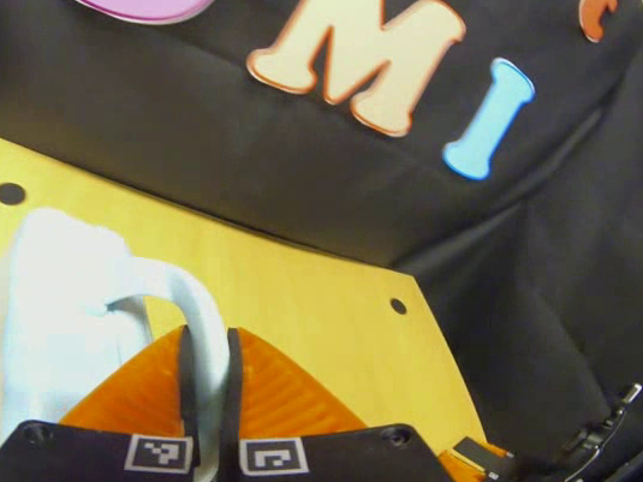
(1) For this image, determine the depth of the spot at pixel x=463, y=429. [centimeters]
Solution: 71 centimeters
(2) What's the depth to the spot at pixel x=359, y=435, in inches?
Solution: 3 inches
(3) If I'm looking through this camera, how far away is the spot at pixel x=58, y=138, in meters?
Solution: 0.52 meters
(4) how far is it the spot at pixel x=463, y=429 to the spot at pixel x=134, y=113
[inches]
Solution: 38 inches
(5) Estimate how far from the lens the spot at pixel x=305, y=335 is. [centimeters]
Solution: 66 centimeters
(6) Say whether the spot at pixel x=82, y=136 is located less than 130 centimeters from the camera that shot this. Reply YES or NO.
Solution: YES
